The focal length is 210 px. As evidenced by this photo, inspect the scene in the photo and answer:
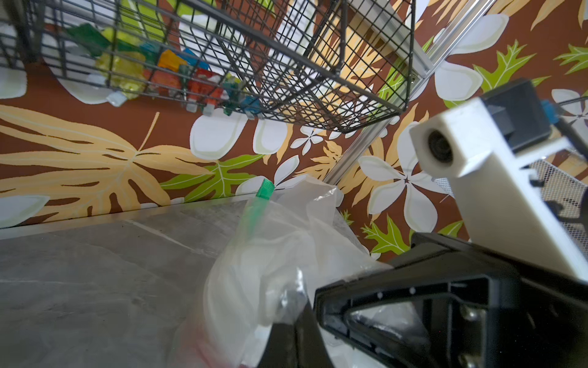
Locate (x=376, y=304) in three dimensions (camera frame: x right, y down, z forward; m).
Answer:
(0.042, 0.058, 0.104)

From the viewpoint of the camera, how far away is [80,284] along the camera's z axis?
244mm

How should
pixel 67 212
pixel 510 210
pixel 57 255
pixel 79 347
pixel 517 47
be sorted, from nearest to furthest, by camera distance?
pixel 510 210 < pixel 79 347 < pixel 57 255 < pixel 67 212 < pixel 517 47

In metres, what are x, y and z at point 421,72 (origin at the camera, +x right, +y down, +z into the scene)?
(0.285, -0.226, 0.456)

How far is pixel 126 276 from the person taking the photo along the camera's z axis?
0.271m

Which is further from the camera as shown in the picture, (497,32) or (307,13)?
(497,32)

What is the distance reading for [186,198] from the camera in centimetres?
40.0

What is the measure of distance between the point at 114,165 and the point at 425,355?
1.208 ft

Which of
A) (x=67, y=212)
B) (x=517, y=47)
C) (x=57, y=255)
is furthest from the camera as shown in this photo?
(x=517, y=47)

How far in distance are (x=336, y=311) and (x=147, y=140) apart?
29.8cm

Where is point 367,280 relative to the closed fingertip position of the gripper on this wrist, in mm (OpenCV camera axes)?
(41, -1, 16)

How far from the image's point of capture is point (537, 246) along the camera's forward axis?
96 mm

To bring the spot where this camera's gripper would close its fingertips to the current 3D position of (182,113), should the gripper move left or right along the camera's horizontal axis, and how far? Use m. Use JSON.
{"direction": "left", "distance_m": 0.146}

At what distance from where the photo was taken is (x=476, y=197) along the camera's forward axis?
0.374 feet

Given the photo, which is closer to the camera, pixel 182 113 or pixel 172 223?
pixel 182 113

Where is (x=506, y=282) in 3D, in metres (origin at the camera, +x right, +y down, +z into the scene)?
(0.090, 0.040, 0.087)

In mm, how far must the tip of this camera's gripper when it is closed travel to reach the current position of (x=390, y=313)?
57

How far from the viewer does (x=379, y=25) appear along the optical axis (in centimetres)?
29.7

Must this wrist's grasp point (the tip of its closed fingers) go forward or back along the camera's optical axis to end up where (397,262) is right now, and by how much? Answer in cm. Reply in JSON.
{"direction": "forward", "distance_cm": 2.5}

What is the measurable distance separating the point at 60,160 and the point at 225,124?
193 millimetres

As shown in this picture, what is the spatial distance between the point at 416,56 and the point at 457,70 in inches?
5.27

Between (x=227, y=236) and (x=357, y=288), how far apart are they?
1.046 feet

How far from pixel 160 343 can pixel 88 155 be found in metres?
0.229

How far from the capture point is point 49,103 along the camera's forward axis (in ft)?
0.649

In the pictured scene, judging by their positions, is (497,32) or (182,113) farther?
(497,32)

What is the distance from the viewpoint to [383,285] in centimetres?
10.3

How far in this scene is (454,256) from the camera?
10.6 centimetres
